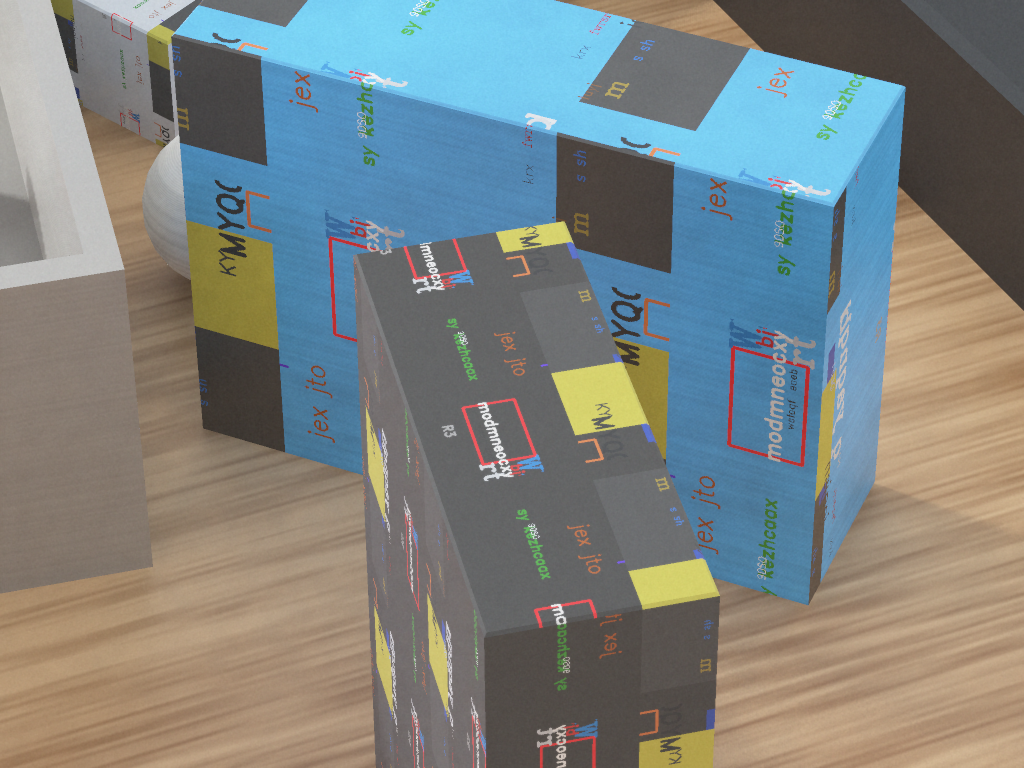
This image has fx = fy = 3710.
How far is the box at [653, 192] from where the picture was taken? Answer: 1.069 metres
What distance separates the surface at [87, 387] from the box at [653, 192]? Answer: 0.181 metres
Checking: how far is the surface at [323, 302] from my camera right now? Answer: 1.153 metres
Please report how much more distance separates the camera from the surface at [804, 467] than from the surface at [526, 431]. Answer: 0.206 metres
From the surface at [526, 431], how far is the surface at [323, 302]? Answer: 0.257 metres
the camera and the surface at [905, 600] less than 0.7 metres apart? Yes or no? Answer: no
